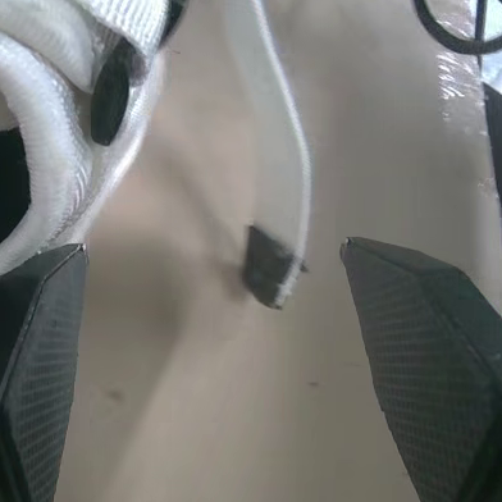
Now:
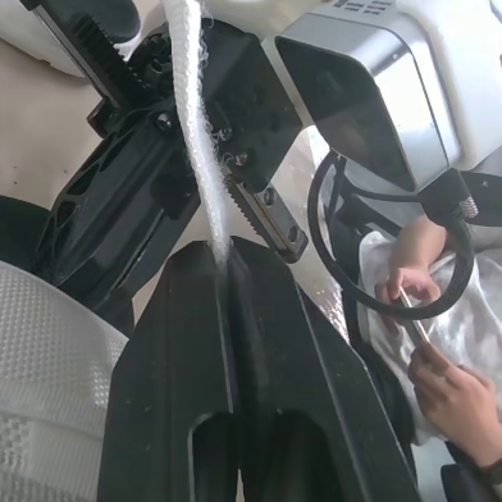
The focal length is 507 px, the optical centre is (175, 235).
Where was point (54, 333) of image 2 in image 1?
out of view
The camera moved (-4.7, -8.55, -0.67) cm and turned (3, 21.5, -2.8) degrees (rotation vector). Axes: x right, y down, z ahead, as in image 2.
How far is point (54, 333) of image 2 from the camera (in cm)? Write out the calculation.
Same point in image 1: out of view, so can't triangulate
Estimated depth ~ 9.7 cm
